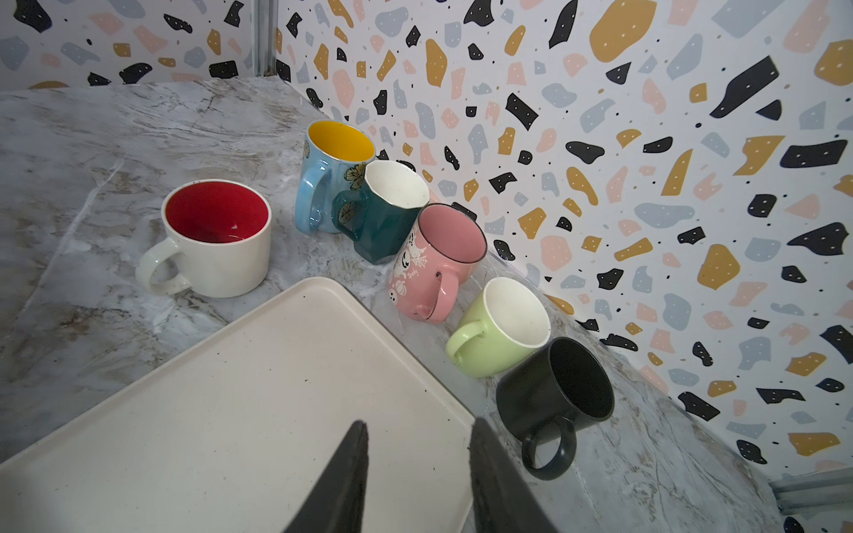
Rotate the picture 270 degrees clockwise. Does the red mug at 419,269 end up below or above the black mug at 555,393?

below

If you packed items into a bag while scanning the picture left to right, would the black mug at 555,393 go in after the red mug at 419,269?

yes

